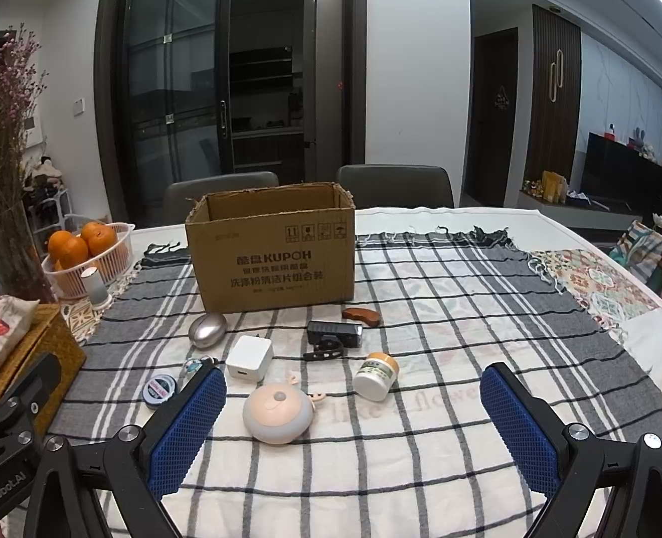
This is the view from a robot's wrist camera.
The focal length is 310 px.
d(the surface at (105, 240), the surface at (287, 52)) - 339.8 centimeters
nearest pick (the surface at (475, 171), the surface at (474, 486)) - the surface at (474, 486)
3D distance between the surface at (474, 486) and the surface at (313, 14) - 203.4 centimeters
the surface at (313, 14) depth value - 133.9 centimeters
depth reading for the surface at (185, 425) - 7.7 centimeters
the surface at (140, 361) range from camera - 36.0 centimeters
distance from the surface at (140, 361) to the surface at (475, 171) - 384.7 centimeters
